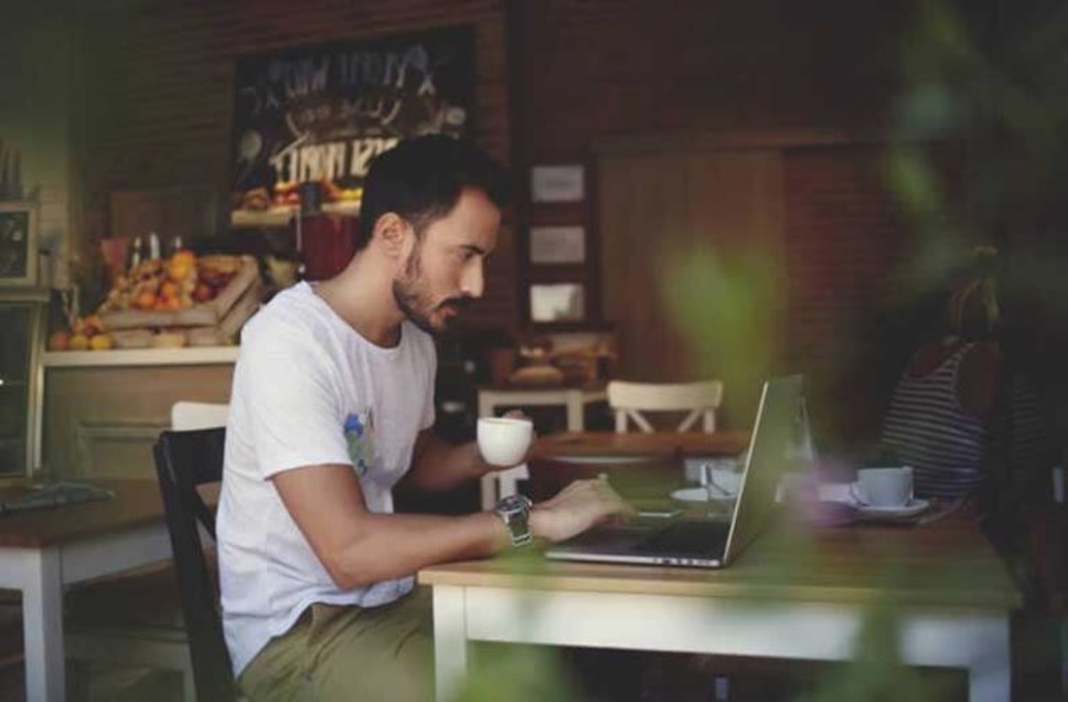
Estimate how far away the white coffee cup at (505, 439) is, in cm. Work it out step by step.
Opposite edges: (476, 440), (532, 440)
Actual size ≈ 9.0 cm
Size in pixels = 532 - 476 = 56 px
Focal length ≈ 1160 px
Depth = focal length * actual size / size in pixels = 1160 * 9.0 / 56 = 186.4 cm
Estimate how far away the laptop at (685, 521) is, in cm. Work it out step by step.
Opposite edges: (558, 560), (799, 375)
Actual size ≈ 38.8 cm
Size in pixels = sqrt((799 - 558)^2 + (560 - 375)^2) = 304 px
Depth = focal length * actual size / size in pixels = 1160 * 38.8 / 304 = 148.1 cm
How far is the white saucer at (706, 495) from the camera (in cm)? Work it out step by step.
Opposite edges: (669, 495), (736, 495)
Actual size ≈ 12.2 cm
Size in pixels = 736 - 669 = 67 px
Depth = focal length * actual size / size in pixels = 1160 * 12.2 / 67 = 211.2 cm
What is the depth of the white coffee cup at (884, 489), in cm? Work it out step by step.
Opposite edges: (854, 486), (914, 486)
Actual size ≈ 9.8 cm
Size in pixels = 914 - 854 = 60 px
Depth = focal length * actual size / size in pixels = 1160 * 9.8 / 60 = 189.5 cm
